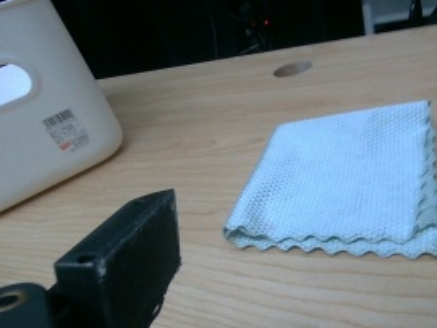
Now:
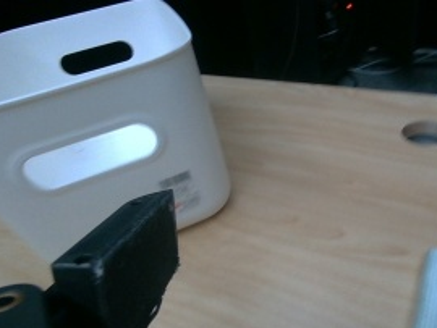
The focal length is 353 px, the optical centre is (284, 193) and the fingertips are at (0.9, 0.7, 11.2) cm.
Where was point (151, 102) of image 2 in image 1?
[18, 42]
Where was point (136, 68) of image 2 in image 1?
out of view
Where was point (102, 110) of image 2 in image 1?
out of view
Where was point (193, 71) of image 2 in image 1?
[54, 17]
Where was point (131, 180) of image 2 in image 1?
[15, 119]
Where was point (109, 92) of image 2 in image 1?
out of view
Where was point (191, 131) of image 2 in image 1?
[63, 70]
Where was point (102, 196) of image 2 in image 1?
out of view
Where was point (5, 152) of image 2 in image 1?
out of view
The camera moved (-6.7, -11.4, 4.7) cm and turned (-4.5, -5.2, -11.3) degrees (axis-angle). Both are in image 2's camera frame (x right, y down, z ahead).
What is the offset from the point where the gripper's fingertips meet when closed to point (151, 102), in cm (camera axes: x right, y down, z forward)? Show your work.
In image 1: (18, 42)
Lens distortion: small
Without the rotation = (18, 42) rotated by (4.5, 5.2, 11.3) degrees = (91, -28)
Parallax in y = -28 - 102 = -130 px
Pixels from centre = -28 - 193 = -221 px
Depth = (focal length * move down - pixels from centre * move ahead) / parallax = (353 * (-11.4) - (-221) * 4.7) / (-130) = (-4024.2 - (-1038.7)) / (-130) = -2985.5 / (-130) = 23.0 cm
Right of the camera = (x - centre x) * depth / focal length = (151 - 284) * 23.0 / 353 = -8.7 cm
Down from the camera = (y - centre y) * depth / focal length = (102 - 193) * 23.0 / 353 = -5.9 cm
From the fingertips = (right, down, depth) - fingertips = (-8.7, -5.9, 23.0) - (0.9, 0.7, 11.2) = (-9.6, -6.6, 11.8) cm
Between the fingers? no
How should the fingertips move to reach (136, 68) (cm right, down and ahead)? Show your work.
In image 1: out of view, so can't triangulate
Depth: about 21.2 cm
Right of the camera = (x - centre x) * depth / focal length = (136 - 284) * 21.2 / 353 = -8.9 cm
Down from the camera = (y - centre y) * depth / focal length = (68 - 193) * 21.2 / 353 = -7.5 cm
From the fingertips = (right, down, depth) - fingertips = (-8.9, -7.5, 21.2) - (0.9, 0.7, 11.2) = (-9.8, -8.2, 10.0) cm
Between the fingers? no
